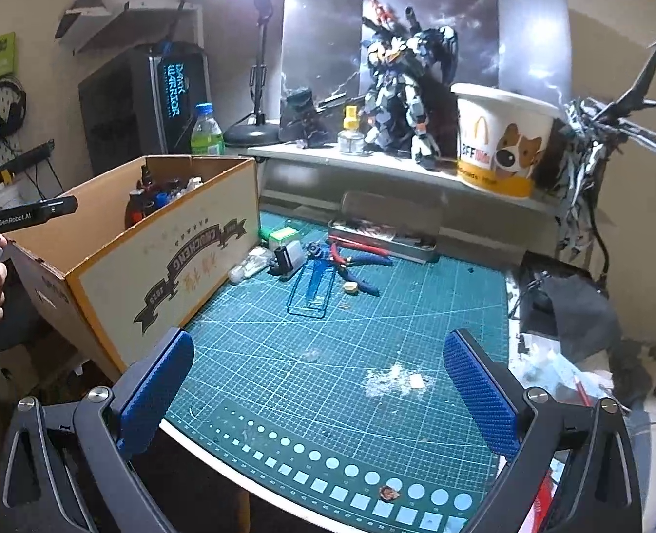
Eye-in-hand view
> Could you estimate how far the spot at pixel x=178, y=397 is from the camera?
0.268 m
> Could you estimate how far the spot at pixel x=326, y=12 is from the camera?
0.445 m
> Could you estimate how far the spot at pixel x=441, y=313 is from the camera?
0.390 m
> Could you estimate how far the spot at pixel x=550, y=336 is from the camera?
0.315 m
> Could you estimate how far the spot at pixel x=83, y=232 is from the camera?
0.395 m
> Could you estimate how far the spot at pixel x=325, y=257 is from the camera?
0.488 m
